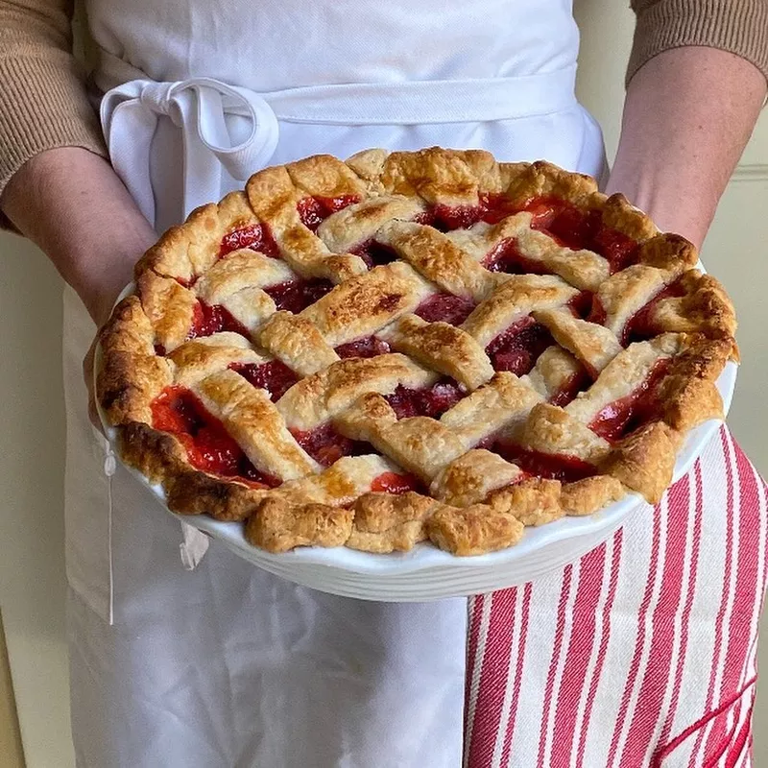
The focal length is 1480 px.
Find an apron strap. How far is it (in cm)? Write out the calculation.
Position in the image: (290, 106)
Opposite edges: (106, 132), (570, 90)
Size in the image = sqrt((570 - 106)**2 + (132 - 90)**2) = 466 px
True size ~ 25.8 cm
Distance = focal length * true size / size in the image = 1480 * 25.8 / 466 = 81.9 cm
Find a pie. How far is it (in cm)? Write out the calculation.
Position in the image: (414, 353)
Opposite edges: (97, 377), (731, 334)
Size in the image = sqrt((731 - 97)**2 + (377 - 334)**2) = 635 px
True size ~ 29.1 cm
Distance = focal length * true size / size in the image = 1480 * 29.1 / 635 = 67.8 cm
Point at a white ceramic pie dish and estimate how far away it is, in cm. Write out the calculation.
Position in the image: (435, 563)
Opposite edges: (166, 510), (689, 467)
Size in the image = sqrt((689 - 166)**2 + (510 - 467)**2) = 525 px
True size ~ 21.5 cm
Distance = focal length * true size / size in the image = 1480 * 21.5 / 525 = 60.6 cm
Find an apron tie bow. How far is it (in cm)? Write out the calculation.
Position in the image: (197, 133)
Opposite edges: (105, 133), (277, 135)
Size in the image = sqrt((277 - 105)**2 + (135 - 133)**2) = 172 px
True size ~ 9.4 cm
Distance = focal length * true size / size in the image = 1480 * 9.4 / 172 = 80.9 cm
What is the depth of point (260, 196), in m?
0.75
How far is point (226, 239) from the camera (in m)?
0.75
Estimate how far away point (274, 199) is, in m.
0.76
